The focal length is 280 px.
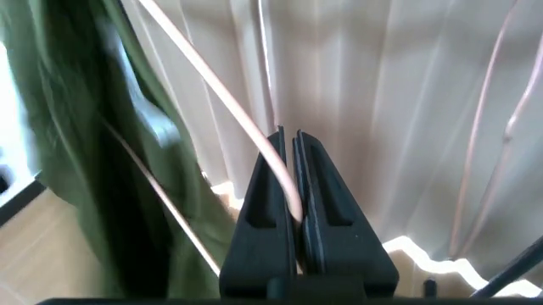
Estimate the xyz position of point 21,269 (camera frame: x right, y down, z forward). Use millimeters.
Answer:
(-1144, 543, 1271)

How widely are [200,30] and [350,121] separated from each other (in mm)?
484

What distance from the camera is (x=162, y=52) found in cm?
80.7

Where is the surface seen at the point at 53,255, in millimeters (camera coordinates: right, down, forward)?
(-1017, 485, 1292)

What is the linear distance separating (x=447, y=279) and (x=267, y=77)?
0.96 meters

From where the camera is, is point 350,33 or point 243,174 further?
point 243,174

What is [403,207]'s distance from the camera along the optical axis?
1.05 metres

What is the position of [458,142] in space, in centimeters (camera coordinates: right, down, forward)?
(52.1, -2.7, 75.5)

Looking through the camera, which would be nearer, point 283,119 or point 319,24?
point 319,24

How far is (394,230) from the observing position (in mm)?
1118

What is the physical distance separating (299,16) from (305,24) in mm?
23

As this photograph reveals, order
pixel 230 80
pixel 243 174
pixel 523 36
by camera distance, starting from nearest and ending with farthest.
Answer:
1. pixel 523 36
2. pixel 230 80
3. pixel 243 174

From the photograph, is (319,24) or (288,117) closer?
(319,24)

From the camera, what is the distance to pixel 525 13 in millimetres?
501

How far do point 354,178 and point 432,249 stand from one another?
16.60 inches

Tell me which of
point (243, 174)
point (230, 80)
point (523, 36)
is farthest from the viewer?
point (243, 174)

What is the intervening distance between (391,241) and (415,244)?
0.286 feet

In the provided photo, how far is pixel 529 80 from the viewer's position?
58.5 centimetres

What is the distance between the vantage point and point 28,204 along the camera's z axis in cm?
150.7

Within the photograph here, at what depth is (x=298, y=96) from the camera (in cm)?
79.5

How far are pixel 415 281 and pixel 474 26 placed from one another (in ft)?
2.87

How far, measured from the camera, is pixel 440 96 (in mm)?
671

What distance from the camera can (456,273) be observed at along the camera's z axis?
3.306 feet
